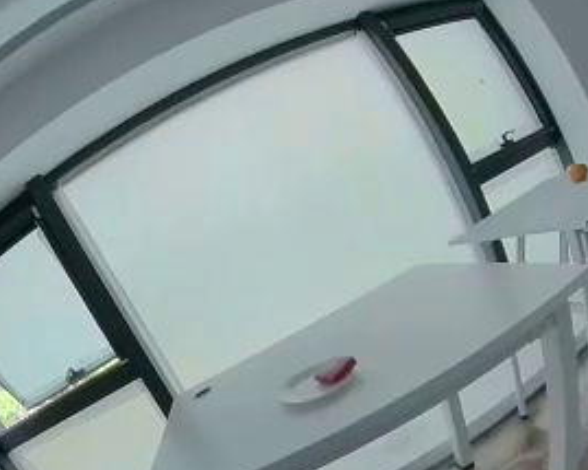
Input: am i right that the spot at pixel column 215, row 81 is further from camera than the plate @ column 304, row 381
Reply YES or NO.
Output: YES.
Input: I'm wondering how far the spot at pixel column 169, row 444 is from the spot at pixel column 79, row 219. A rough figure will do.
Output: 3 feet.
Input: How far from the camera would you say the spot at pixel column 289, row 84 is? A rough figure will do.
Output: 5 feet.
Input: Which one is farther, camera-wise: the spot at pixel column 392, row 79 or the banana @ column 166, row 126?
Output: The camera can't see the banana from here.
